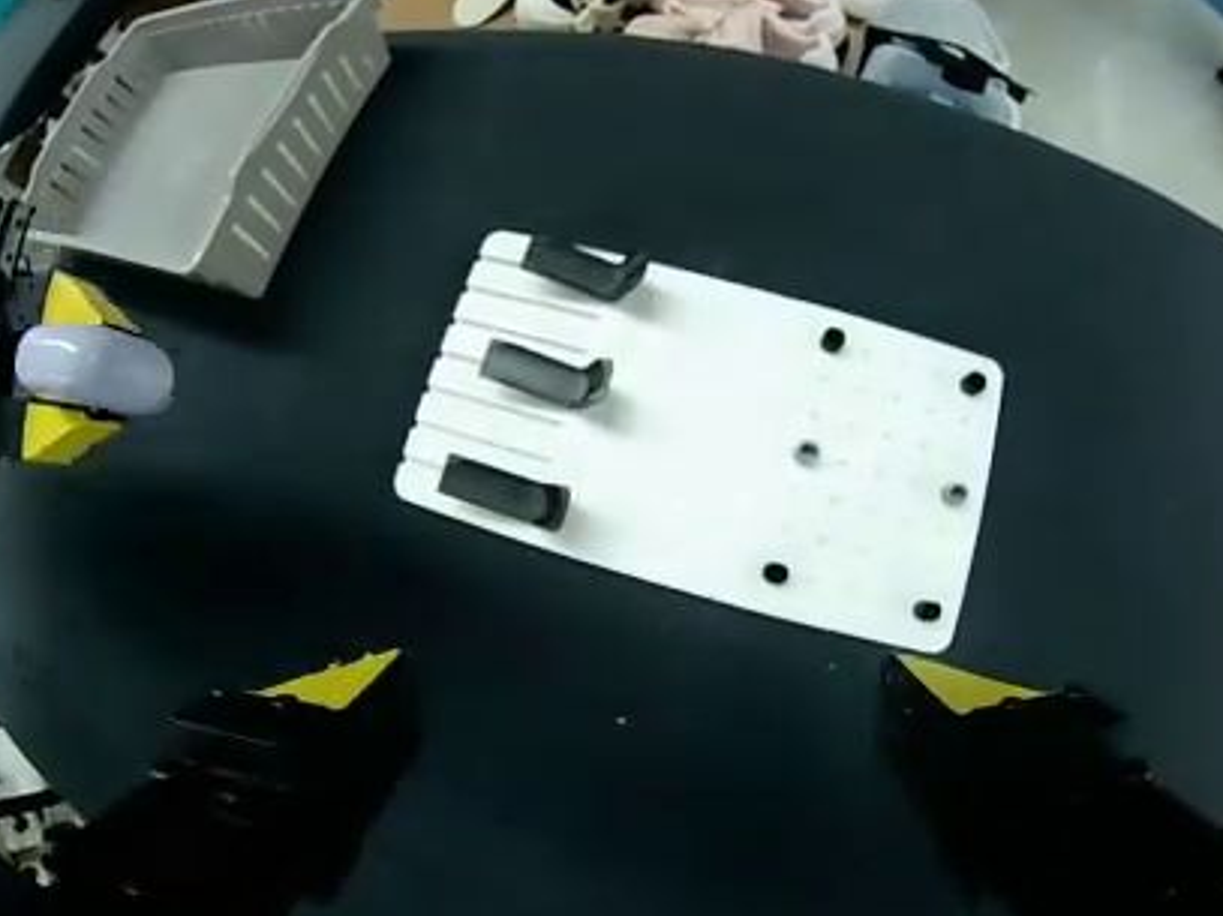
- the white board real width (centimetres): 15.7
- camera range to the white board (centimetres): 30.9
